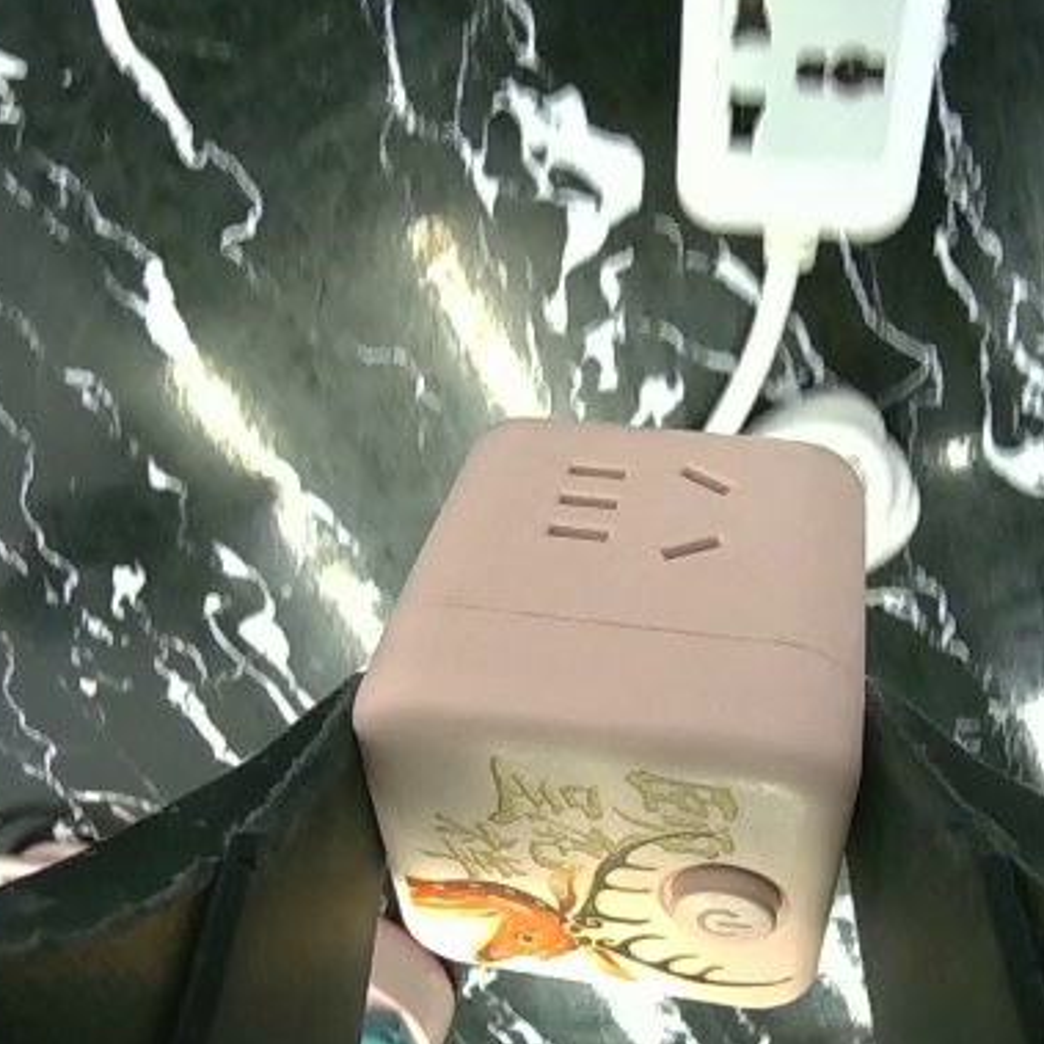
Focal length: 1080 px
To fit around the plug located at (610, 709), the fingers should spread 53 millimetres.
Relative to the camera, the plug located at (610, 709) sits at a depth of 111 millimetres.
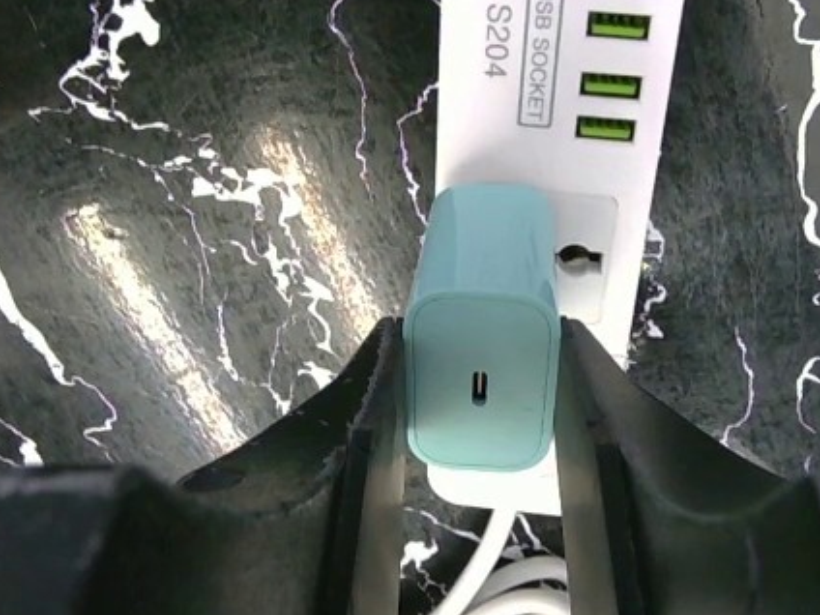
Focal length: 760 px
To fit around the teal plug located at (482, 335), the fingers should spread 27 millimetres.
Relative to the camera, the teal plug located at (482, 335) sits at a depth of 132 millimetres.
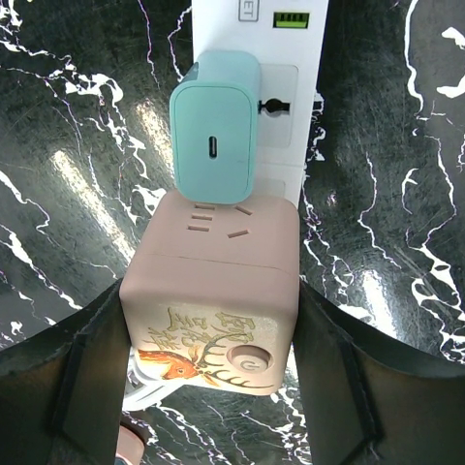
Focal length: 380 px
Relative to the camera, the teal plug located at (214, 102) sits at a depth of 116 millimetres.
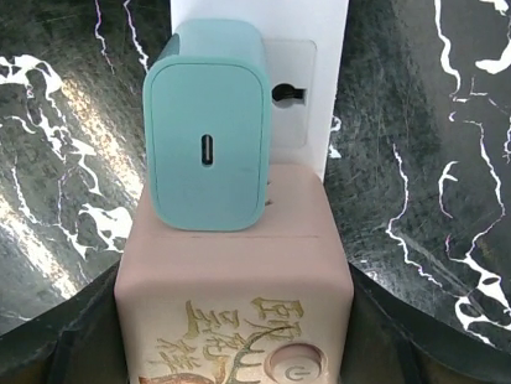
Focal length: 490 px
Relative to the camera, the teal plug located at (206, 86) sits at a depth of 102 millimetres.
